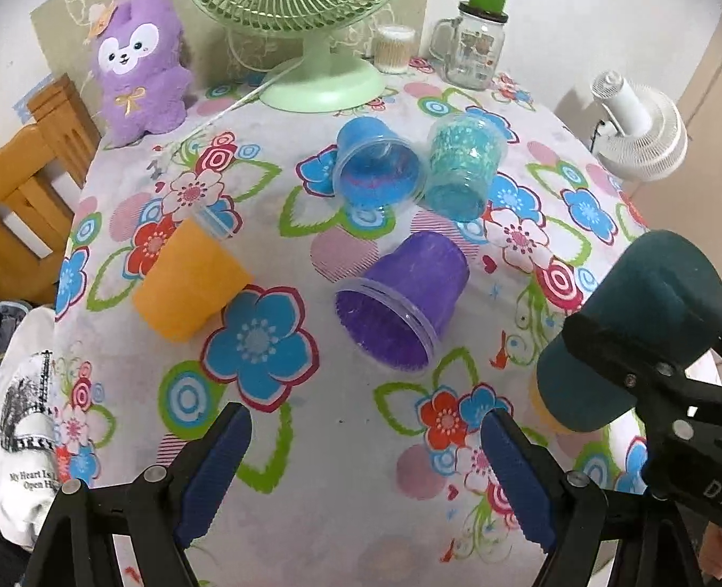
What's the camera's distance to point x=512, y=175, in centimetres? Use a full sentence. Measured from the camera, point x=512, y=175 is 32.1 cm away.
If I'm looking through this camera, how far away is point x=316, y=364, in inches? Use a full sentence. From the lens, point x=316, y=364 is about 8.6 in away.
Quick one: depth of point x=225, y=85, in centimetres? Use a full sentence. The z-distance from the camera to point x=225, y=85 is 40.6 cm.
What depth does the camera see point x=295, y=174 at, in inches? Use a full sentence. Seen from the camera, point x=295, y=174 lies at a depth of 11.9 in.
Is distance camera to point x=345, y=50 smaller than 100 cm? yes
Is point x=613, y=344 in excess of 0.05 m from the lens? yes
